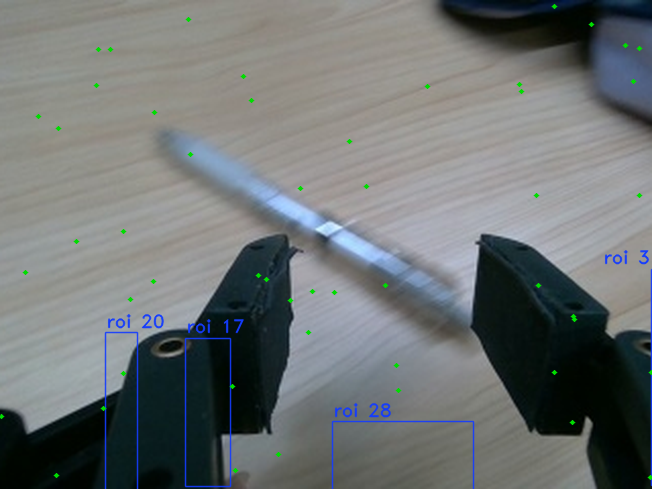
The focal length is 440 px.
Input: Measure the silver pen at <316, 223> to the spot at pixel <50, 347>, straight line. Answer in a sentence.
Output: A string stretched from the silver pen at <316, 223> to the spot at pixel <50, 347> would measure 9.0 centimetres.
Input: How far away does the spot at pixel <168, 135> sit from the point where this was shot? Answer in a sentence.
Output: The distance from the camera to the spot at pixel <168, 135> is 19.2 centimetres.
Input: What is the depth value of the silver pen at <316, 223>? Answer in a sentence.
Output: The z-distance from the camera to the silver pen at <316, 223> is 15.1 centimetres.
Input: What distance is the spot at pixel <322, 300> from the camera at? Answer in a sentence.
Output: The distance between the lens and the spot at pixel <322, 300> is 14.3 centimetres.
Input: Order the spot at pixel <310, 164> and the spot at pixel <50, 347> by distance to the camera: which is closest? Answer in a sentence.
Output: Of the spot at pixel <310, 164> and the spot at pixel <50, 347>, nearest the camera position is the spot at pixel <50, 347>.
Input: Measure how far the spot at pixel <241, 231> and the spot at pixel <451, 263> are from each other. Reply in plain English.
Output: Straight-line distance, the spot at pixel <241, 231> to the spot at pixel <451, 263>: 7.5 centimetres.
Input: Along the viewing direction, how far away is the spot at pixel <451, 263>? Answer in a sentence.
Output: Relative to the camera, the spot at pixel <451, 263> sits at a depth of 15.1 centimetres.
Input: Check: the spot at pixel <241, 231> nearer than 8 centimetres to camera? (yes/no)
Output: no
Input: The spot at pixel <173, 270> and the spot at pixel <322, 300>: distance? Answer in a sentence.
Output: A string stretched from the spot at pixel <173, 270> to the spot at pixel <322, 300> would measure 5.2 centimetres.
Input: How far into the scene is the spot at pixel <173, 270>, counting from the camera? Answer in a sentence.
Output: Relative to the camera, the spot at pixel <173, 270> sits at a depth of 15.1 centimetres.
